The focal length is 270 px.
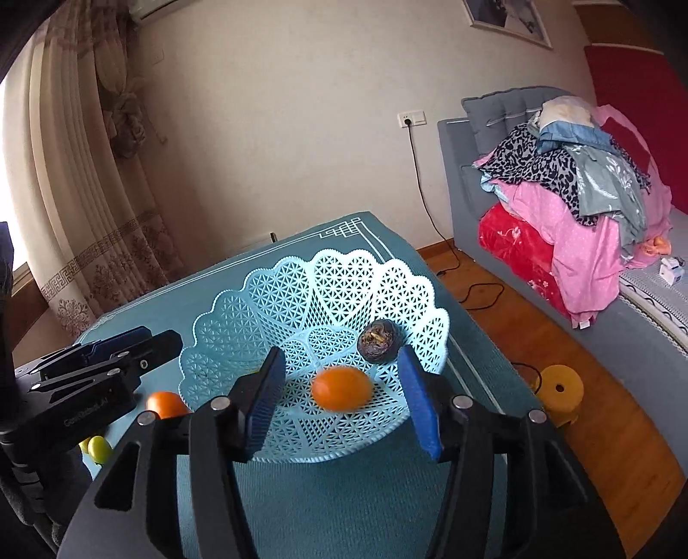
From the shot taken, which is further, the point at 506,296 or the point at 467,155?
the point at 467,155

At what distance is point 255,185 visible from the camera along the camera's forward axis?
131.9 cm

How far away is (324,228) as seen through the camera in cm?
52.7

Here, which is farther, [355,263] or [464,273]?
[464,273]

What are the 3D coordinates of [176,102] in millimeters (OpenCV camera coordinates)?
(-896, -989, 974)

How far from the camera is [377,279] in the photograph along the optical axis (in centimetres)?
26.0

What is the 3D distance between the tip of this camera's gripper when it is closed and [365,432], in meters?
0.054

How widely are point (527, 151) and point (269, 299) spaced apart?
145.1 cm

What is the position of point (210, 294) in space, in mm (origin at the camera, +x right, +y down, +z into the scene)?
(-227, 18, 420)

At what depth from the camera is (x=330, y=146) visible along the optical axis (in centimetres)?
130.5

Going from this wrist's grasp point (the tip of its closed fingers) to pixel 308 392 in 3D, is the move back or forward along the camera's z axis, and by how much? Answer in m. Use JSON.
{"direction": "forward", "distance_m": 0.079}

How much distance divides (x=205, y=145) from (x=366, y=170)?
0.915 metres

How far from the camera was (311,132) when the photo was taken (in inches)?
49.14

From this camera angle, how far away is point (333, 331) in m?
0.265

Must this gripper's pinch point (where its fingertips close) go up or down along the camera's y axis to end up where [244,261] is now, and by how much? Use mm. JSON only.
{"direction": "up", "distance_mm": 82}

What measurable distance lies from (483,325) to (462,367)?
1.104m

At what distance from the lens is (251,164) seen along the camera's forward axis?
1260 mm

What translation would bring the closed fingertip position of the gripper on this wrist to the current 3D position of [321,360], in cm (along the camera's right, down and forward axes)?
(-1.9, 3.3, 10.6)

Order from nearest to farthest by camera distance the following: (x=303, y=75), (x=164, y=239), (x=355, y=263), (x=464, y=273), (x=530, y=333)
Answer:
(x=355, y=263) < (x=530, y=333) < (x=303, y=75) < (x=164, y=239) < (x=464, y=273)

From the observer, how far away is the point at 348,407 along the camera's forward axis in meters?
0.167

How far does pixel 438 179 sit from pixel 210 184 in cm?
136.6

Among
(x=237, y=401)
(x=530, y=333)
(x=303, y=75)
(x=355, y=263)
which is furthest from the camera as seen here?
(x=303, y=75)

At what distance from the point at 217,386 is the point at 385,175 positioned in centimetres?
148.1

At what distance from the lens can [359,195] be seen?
4.806ft

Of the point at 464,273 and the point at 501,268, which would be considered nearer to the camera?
the point at 501,268

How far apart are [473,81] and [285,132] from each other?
4.241 feet

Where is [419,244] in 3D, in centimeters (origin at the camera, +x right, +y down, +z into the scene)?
(51.9, -26.6, 168.5)
